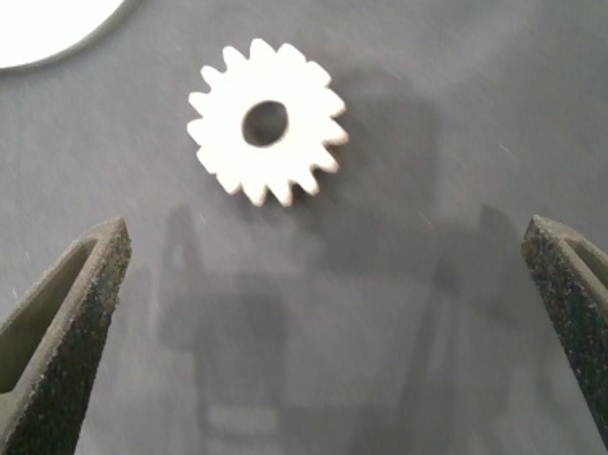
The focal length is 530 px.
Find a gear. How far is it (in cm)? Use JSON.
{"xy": [265, 128], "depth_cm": 14.7}
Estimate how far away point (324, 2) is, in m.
0.157
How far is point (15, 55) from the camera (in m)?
0.168
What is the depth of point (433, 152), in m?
0.162
